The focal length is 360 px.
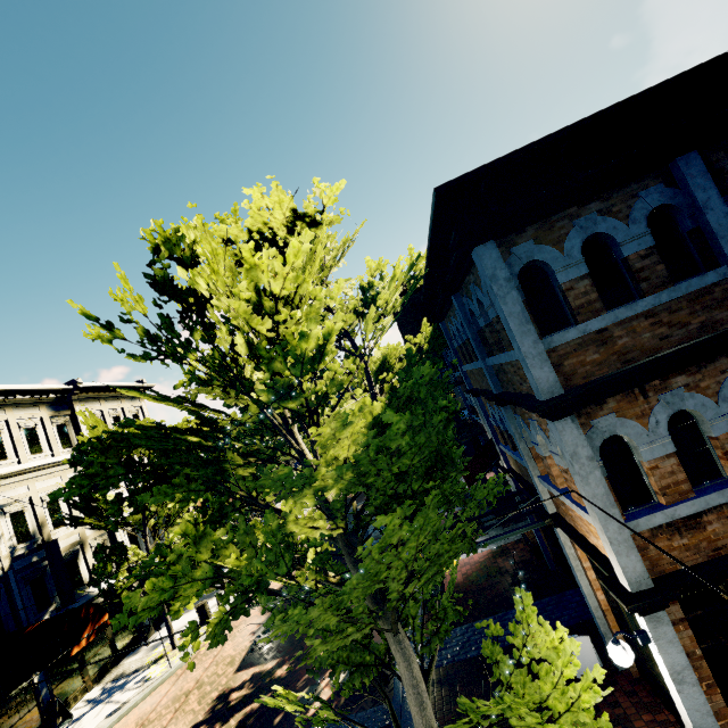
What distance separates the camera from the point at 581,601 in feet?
32.3

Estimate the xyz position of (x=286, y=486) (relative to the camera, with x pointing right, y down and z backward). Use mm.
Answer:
(-847, 1329, -3957)

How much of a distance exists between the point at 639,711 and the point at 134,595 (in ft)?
30.0

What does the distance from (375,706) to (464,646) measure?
2736 millimetres

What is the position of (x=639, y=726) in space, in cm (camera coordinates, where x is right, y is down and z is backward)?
(495, 650, -653)

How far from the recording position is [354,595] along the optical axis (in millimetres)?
4023

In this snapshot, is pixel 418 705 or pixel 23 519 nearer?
pixel 418 705

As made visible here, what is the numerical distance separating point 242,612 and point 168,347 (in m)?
3.50

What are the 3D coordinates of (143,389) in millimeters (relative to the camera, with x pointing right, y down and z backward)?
(-15571, 1811, -25750)

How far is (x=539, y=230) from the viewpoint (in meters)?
5.52

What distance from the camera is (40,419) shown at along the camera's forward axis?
18734mm

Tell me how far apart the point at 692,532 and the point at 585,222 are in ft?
15.2

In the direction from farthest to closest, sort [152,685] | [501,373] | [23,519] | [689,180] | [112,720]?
1. [23,519]
2. [152,685]
3. [112,720]
4. [501,373]
5. [689,180]

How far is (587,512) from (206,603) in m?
19.7

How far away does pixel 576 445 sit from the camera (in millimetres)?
5160

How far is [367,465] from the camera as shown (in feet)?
13.6

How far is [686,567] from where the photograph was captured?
9.75 feet

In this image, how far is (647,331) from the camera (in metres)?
5.25

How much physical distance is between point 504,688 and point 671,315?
17.8 ft

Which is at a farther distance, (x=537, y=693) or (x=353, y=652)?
(x=353, y=652)

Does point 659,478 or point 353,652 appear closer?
point 659,478

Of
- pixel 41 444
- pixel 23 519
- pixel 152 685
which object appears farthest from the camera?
pixel 41 444

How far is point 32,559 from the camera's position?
52.2 ft
